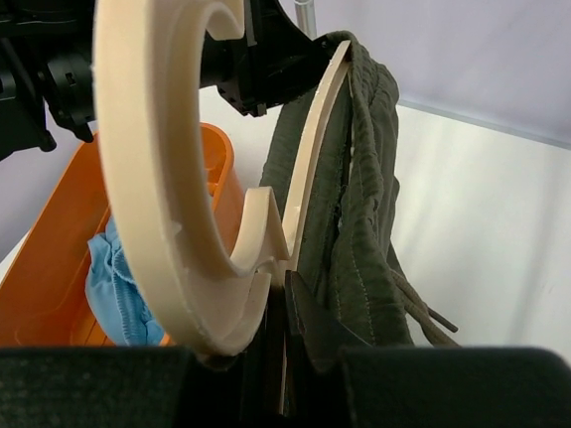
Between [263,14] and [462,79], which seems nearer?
[263,14]

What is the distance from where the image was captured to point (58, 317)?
0.597 meters

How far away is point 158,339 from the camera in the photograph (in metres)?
0.554

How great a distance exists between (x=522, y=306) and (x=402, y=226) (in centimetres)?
19.9

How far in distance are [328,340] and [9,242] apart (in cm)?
92.7

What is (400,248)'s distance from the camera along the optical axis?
23.88 inches

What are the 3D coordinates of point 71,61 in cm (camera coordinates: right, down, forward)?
(-11.9, -8.4, 21.3)

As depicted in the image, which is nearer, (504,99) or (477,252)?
(477,252)

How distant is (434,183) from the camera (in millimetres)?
654

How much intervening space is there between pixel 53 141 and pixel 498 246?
58.3 cm

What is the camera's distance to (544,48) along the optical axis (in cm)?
55.6

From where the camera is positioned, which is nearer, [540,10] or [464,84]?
[540,10]

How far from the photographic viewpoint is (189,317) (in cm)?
6.4

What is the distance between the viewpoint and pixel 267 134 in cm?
78.0

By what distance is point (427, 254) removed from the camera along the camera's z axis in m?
0.594

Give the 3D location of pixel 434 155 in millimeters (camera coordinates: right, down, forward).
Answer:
(259, -101, 683)

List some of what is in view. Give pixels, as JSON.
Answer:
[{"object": "shorts", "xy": [356, 204]}]

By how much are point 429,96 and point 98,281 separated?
0.665 metres
